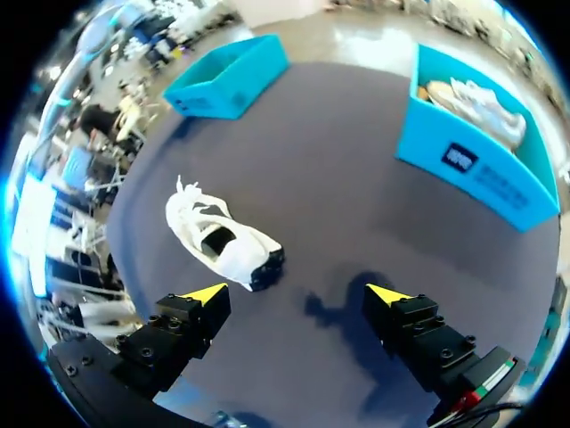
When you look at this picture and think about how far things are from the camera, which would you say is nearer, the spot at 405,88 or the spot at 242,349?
Of the spot at 405,88 and the spot at 242,349, nearest the camera position is the spot at 242,349.
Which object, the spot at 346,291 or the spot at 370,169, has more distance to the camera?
Ranking the spot at 346,291 and the spot at 370,169 by depth, the farther comes out as the spot at 370,169.
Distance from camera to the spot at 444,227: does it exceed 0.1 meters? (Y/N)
Y
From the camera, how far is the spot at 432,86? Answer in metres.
The estimated depth of the spot at 432,86 from the camera is 0.252 meters.
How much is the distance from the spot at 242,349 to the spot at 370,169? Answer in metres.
The distance separating the spot at 242,349 and the spot at 370,169 is roughly 0.396 meters.
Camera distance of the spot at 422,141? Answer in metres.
In this image, the depth of the spot at 422,141 is roughly 0.227 meters.
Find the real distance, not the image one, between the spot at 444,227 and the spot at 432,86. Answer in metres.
The distance from the spot at 444,227 to the spot at 432,86 is 0.314 meters.
